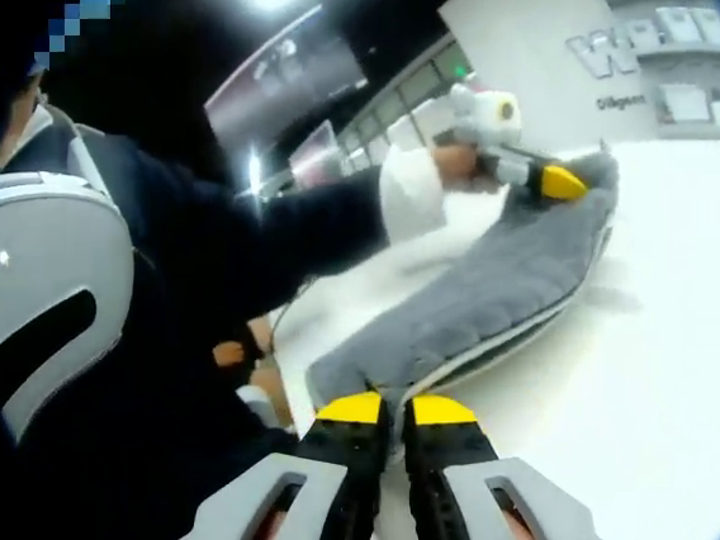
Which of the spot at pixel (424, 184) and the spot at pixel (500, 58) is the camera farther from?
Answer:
spot at pixel (500, 58)
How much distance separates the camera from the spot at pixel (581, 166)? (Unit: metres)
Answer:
0.179
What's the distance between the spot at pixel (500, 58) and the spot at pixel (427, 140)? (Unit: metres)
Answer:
2.239
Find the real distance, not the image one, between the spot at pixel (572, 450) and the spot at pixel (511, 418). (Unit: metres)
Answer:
0.047
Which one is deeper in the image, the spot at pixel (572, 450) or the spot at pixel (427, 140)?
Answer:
spot at pixel (427, 140)
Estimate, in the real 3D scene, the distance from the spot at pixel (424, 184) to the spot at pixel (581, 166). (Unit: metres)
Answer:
0.185
